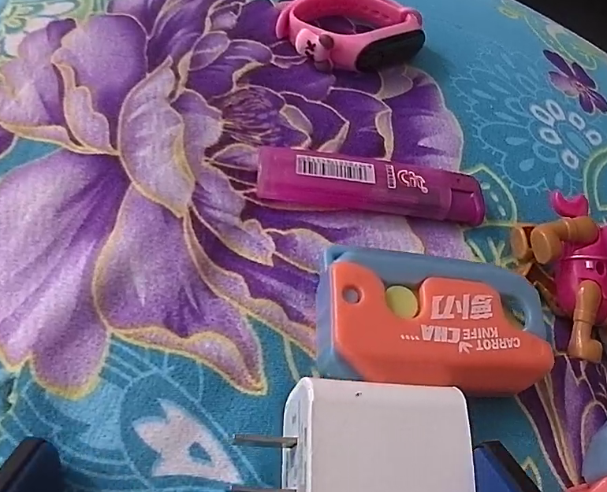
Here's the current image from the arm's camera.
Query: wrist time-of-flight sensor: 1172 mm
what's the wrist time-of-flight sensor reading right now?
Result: 1172 mm
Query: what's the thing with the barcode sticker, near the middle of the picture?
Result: a pinkish-purple lighter
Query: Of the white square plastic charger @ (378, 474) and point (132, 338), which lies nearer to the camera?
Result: The white square plastic charger @ (378, 474)
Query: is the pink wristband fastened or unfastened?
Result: fastened
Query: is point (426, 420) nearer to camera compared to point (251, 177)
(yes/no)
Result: Yes
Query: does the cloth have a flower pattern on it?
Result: yes, it does
